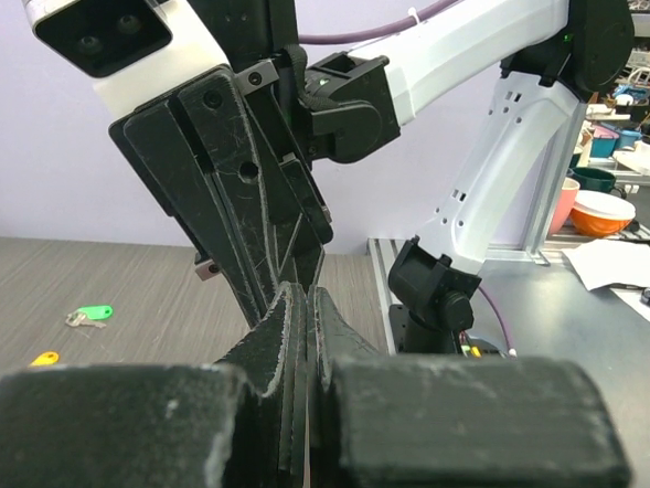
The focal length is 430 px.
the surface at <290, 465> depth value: 65 mm
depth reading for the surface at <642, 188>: 1127 mm
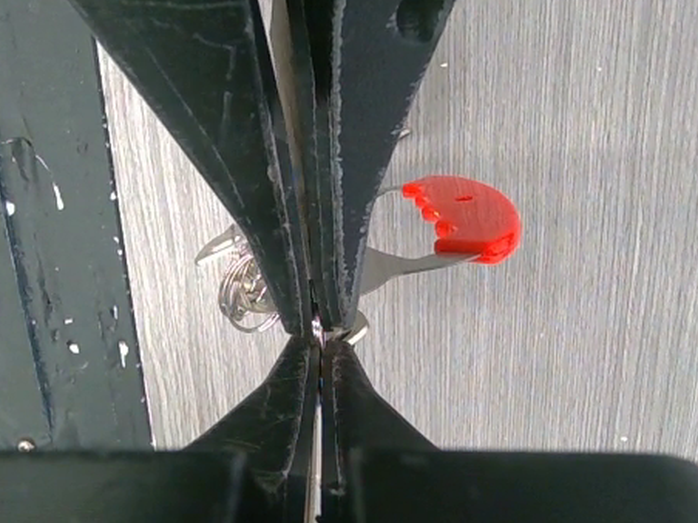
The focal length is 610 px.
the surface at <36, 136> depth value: 307 mm
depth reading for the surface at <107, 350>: 343 mm
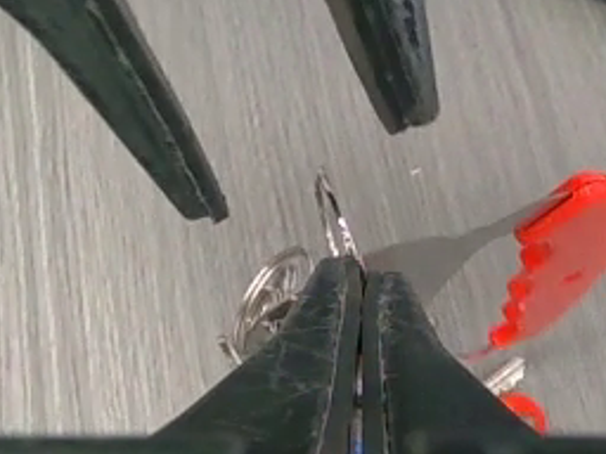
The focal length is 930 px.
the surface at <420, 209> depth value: 352 mm
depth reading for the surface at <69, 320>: 348 mm
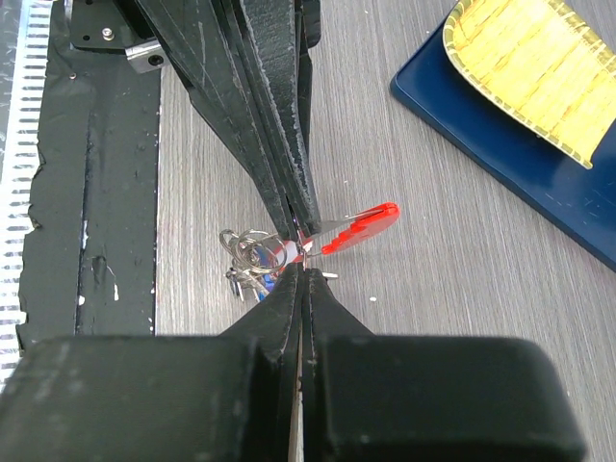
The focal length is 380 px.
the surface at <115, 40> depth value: 354 mm
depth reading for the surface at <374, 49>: 403 mm
